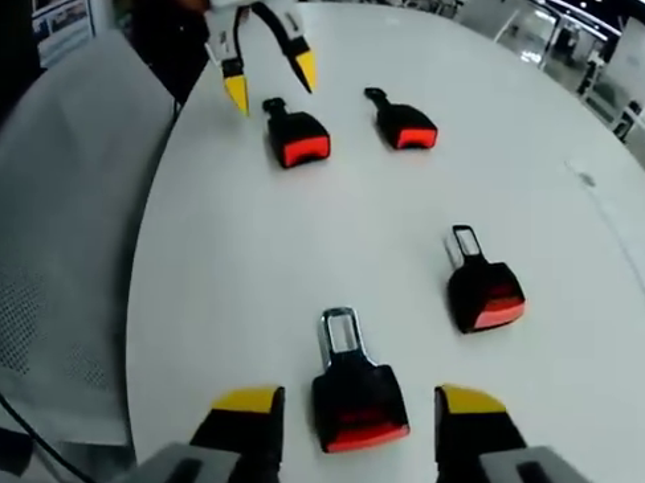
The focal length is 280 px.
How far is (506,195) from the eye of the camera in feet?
0.83

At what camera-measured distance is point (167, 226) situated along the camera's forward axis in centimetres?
22.3

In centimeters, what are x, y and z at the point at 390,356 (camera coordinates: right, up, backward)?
(4.2, -7.3, -16.3)

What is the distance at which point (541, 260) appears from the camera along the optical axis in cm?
20.6

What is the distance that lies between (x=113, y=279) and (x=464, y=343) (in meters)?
0.29

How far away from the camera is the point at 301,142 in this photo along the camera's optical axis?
0.789 ft

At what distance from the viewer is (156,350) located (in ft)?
0.53

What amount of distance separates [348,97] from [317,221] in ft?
0.75

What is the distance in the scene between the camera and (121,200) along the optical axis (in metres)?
0.24

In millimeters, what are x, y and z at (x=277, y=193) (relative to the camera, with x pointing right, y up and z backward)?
(-40, 42, -242)

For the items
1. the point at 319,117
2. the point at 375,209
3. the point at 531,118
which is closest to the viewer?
the point at 375,209

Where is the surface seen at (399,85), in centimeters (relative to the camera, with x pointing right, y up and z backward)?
(11.7, 25.6, -39.1)

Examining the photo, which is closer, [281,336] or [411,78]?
[281,336]

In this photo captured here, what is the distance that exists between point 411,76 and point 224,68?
0.34 m

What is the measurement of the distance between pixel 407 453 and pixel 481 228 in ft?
0.64

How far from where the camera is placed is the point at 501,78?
1.647ft

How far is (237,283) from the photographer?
19.3 cm

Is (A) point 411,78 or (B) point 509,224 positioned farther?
(A) point 411,78

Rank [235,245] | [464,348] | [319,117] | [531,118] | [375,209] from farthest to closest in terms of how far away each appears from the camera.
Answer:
[531,118]
[319,117]
[375,209]
[235,245]
[464,348]

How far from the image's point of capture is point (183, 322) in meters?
0.17

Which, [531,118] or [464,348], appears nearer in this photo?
[464,348]

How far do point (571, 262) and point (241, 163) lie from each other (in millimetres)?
356

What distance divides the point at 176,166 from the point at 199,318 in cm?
18.2
